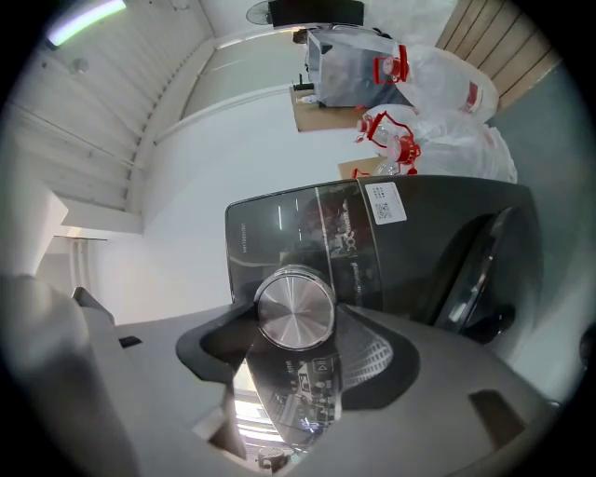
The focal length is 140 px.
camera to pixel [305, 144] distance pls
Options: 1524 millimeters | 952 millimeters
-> 952 millimeters
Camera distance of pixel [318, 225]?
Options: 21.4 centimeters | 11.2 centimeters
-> 11.2 centimeters
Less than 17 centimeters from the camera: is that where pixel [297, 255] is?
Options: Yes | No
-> Yes
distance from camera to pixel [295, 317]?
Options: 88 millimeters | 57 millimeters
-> 88 millimeters
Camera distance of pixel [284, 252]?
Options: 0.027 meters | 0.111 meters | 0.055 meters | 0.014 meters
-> 0.111 meters
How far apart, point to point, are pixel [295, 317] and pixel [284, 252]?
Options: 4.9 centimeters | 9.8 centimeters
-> 4.9 centimeters
